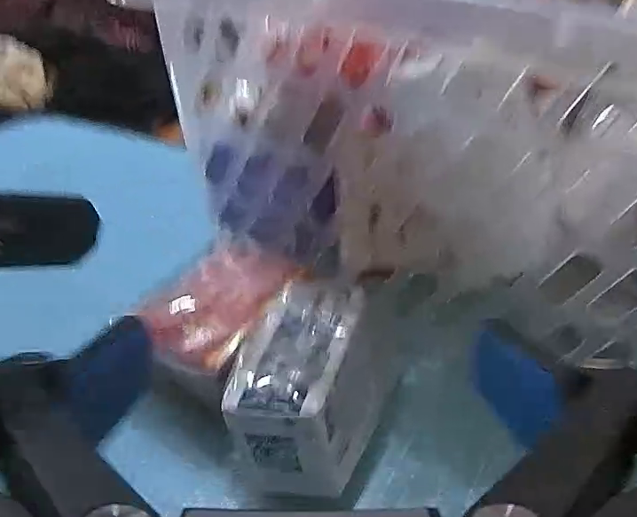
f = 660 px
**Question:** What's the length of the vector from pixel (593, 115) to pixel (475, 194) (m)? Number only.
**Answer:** 0.047

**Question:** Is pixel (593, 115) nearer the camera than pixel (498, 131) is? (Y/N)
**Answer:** Y

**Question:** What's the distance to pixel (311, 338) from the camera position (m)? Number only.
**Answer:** 0.178

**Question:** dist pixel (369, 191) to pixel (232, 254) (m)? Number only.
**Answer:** 0.059

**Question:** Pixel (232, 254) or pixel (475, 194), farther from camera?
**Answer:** pixel (232, 254)

